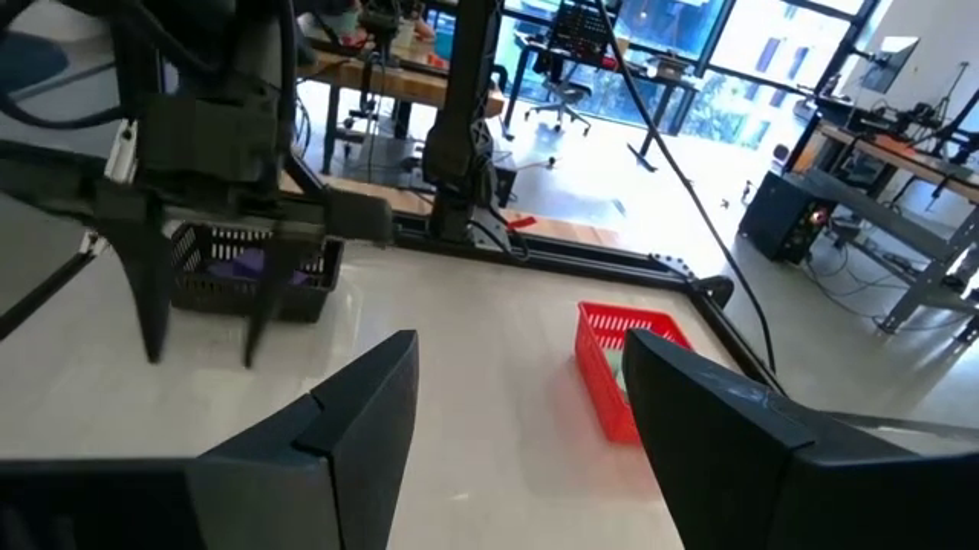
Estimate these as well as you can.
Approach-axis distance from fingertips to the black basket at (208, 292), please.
I'd say 312 mm.
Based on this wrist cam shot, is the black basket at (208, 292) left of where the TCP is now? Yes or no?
Yes
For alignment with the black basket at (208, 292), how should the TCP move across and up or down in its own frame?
Go 260 mm to the left and 118 mm down.
